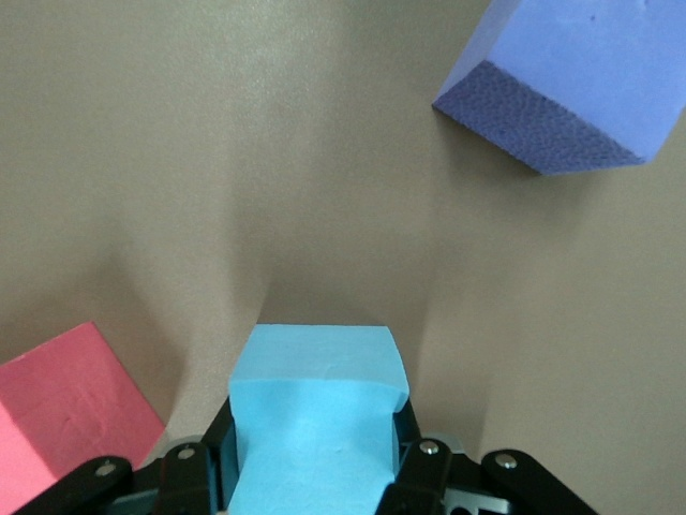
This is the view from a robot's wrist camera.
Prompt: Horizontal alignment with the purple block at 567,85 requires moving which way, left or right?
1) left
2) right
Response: 2) right

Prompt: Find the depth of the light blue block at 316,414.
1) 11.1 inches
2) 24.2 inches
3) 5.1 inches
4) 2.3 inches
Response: 3) 5.1 inches

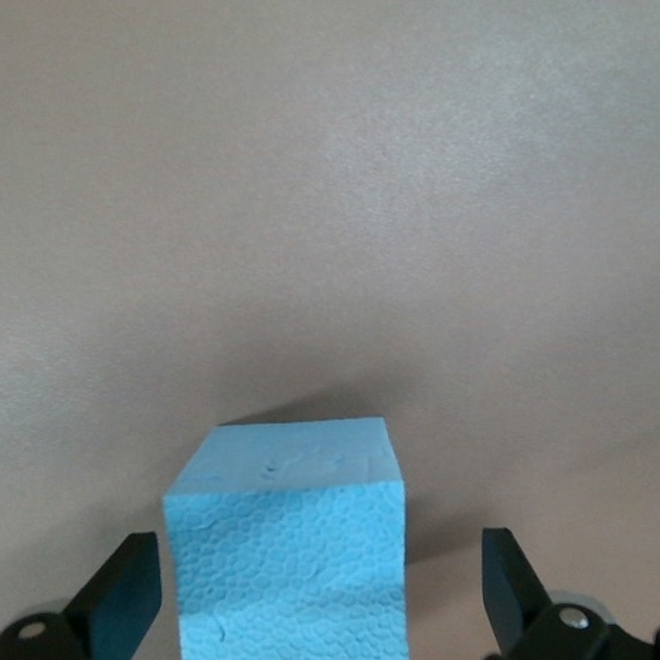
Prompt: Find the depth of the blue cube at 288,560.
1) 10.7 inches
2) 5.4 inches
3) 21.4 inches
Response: 2) 5.4 inches

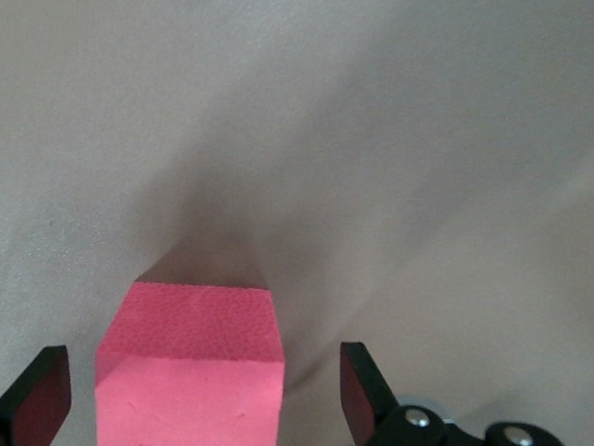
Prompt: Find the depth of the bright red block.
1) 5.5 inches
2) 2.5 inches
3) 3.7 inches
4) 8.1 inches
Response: 1) 5.5 inches

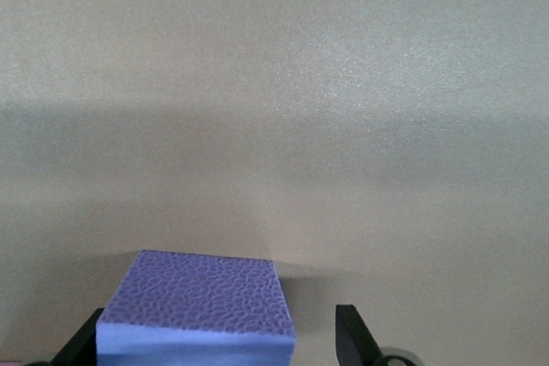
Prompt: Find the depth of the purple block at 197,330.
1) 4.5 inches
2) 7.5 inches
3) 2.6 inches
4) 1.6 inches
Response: 1) 4.5 inches

